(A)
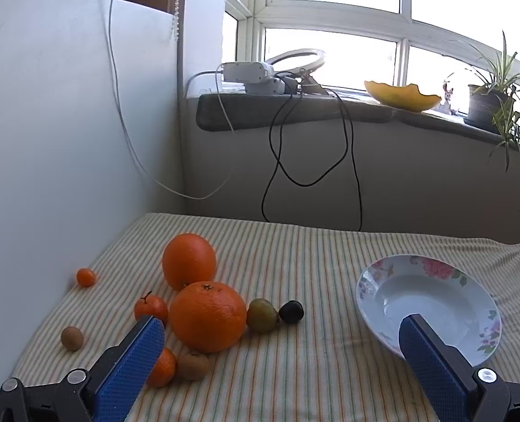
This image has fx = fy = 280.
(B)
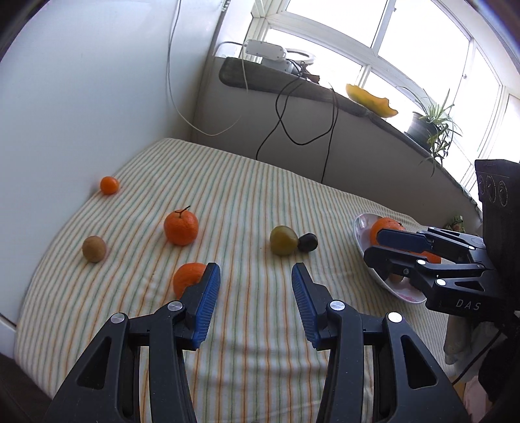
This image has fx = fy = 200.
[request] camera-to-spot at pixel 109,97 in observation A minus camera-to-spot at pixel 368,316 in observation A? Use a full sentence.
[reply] Relative to the spot at pixel 368,316 in observation A, the spot at pixel 109,97 in observation A is further back by 122 mm.
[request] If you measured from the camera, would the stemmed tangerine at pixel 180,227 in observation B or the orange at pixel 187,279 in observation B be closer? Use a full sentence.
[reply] Of the stemmed tangerine at pixel 180,227 in observation B and the orange at pixel 187,279 in observation B, the lower depth value goes to the orange.
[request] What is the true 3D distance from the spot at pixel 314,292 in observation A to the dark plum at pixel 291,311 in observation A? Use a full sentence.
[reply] Going straight from the spot at pixel 314,292 in observation A to the dark plum at pixel 291,311 in observation A covers 58 mm.
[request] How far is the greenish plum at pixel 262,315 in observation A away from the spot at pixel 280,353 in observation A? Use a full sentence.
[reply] In the real scene, the greenish plum at pixel 262,315 in observation A and the spot at pixel 280,353 in observation A are separated by 42 mm, point to point.
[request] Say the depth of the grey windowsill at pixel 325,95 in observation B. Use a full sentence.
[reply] In camera coordinates, the grey windowsill at pixel 325,95 in observation B has a depth of 440 mm.
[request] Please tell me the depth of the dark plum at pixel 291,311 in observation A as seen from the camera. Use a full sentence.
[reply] The dark plum at pixel 291,311 in observation A lies at roughly 267 mm from the camera.
